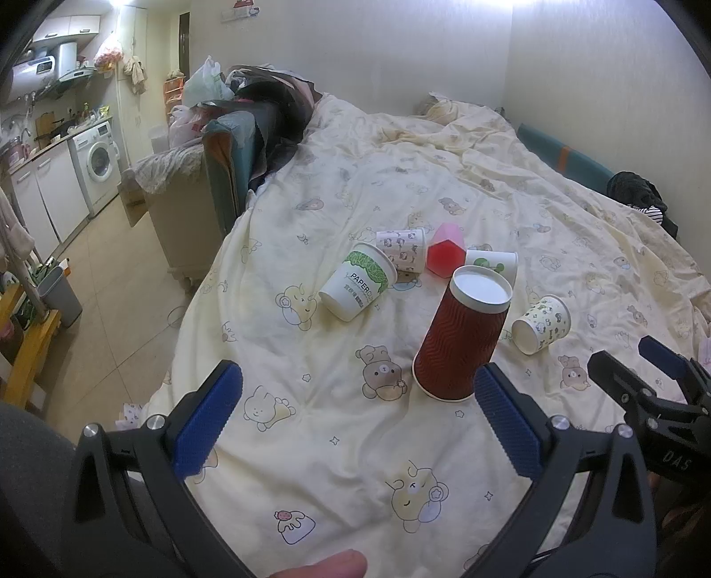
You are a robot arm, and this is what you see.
the depth at the tall red ribbed cup at (459, 339)? Measure in centimeters. The tall red ribbed cup at (459, 339) sits about 22.9 centimeters away.
What depth would a depth sensor at the camera report for the cartoon-print cup at (540, 324)? Measure in centimeters. Maybe 29.4 centimeters.
Which is further off, the cream quilt at (356, 444) or the surface at (508, 218)? That's the surface at (508, 218).
Between the surface at (294, 75) and the pink faceted cup at (444, 255), what's closest to the camera? Pretty sure it's the pink faceted cup at (444, 255).
How far do you reckon the surface at (508, 218) is from the pink faceted cup at (444, 255)? Measure in centimeters. roughly 29.9 centimeters
